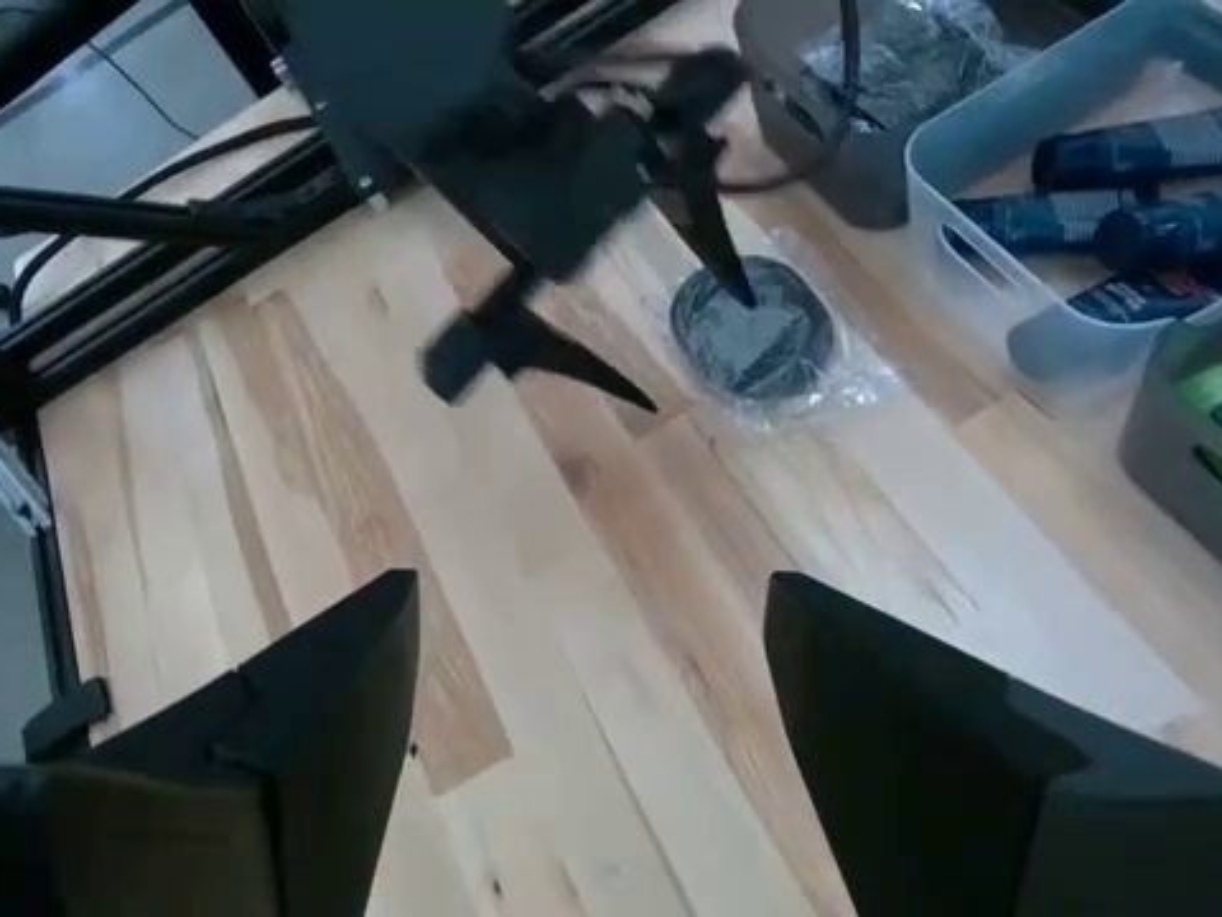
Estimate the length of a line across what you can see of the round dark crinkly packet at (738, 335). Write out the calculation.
Real size ≈ 8.1 cm
Endpoints: (683, 351), (828, 311)
Apparent size = √((828 − 683)² + (351 − 311)²) = 150 px
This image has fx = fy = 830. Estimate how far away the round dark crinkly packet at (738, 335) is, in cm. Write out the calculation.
Distance from the camera = focal length × real size / apparent size = 830 × 8.1 / 150 = 44.8 cm
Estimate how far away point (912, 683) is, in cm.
7.2
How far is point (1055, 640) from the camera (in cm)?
35.1
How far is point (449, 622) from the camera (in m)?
0.447
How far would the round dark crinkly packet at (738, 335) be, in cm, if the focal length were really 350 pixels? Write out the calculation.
Distance from the camera = focal length × real size / apparent size = 350 × 8.1 / 150 = 18.9 cm
